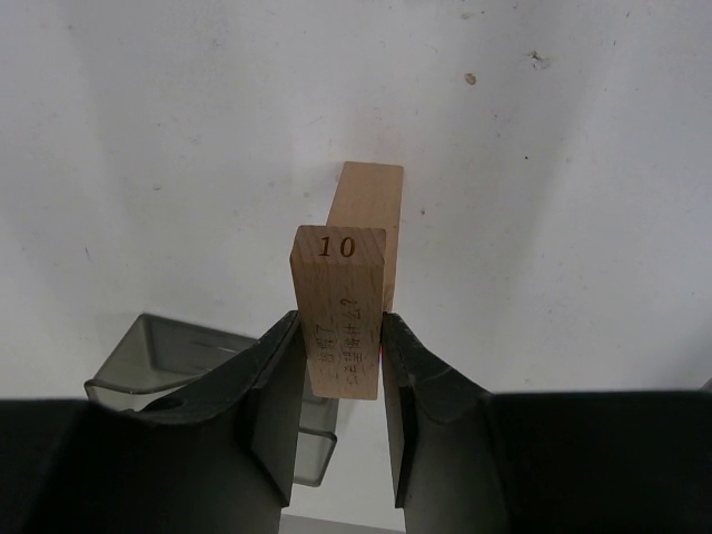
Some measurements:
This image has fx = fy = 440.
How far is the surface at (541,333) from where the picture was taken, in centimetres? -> 28.1 cm
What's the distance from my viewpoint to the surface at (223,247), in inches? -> 10.3 in
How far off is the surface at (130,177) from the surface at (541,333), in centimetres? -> 26.3 cm
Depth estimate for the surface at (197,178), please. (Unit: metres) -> 0.232 m
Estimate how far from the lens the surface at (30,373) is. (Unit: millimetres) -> 384 mm
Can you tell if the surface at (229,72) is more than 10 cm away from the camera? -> Yes
